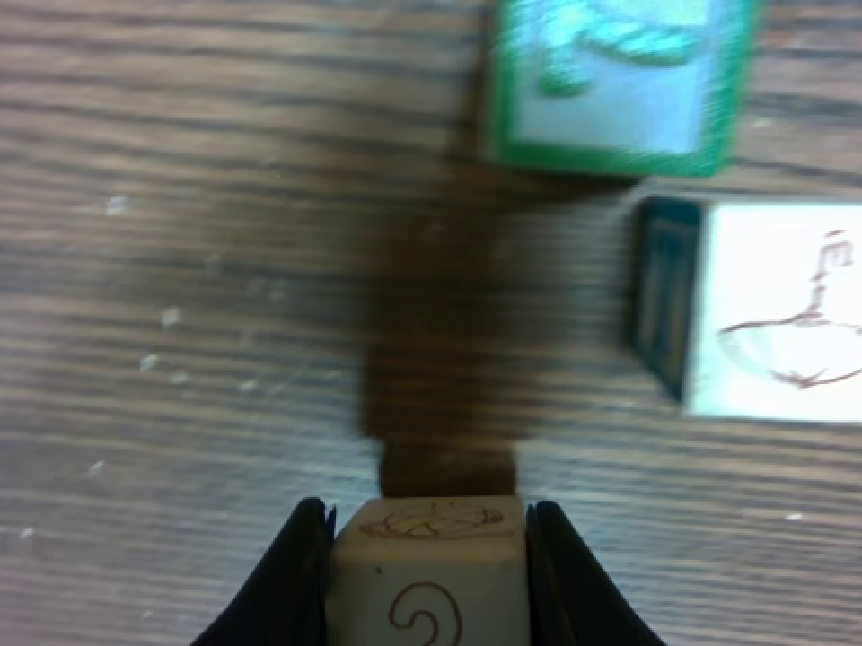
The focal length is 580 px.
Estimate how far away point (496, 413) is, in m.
0.113
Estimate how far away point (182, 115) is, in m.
0.103
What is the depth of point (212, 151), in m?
0.104
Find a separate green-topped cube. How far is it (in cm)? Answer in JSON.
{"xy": [618, 70], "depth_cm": 6.9}
